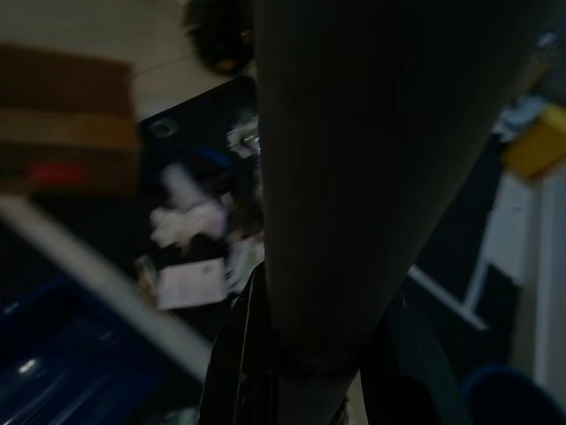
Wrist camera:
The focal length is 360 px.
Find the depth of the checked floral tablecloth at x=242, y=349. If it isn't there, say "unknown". unknown
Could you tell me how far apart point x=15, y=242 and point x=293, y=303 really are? roughly 94.6 centimetres
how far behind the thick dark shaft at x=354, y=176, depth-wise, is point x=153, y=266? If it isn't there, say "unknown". roughly 81.9 centimetres
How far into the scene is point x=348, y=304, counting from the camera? roughly 6.1 centimetres
